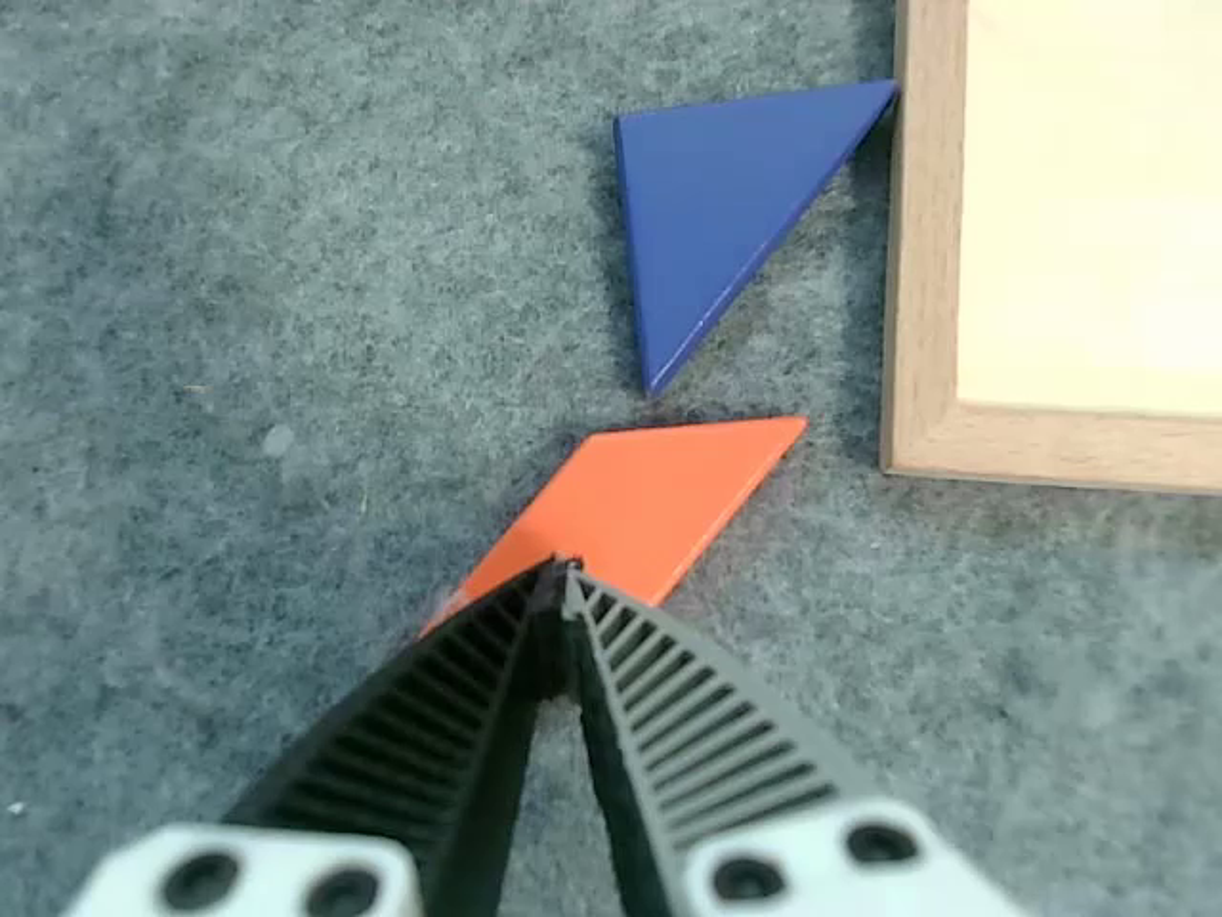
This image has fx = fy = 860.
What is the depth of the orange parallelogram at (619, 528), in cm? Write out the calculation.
Real size: about 2.5 cm
Edge pixels: (555, 474), (679, 579)
Size in the image = sqrt((679 - 555)^2 + (579 - 474)^2) = 162 px
Distance from the camera = focal length * real size / size in the image = 860 * 2.5 / 162 = 13.3 cm
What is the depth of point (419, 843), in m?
0.079
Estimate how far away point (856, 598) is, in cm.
13.5
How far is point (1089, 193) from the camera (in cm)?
13.9
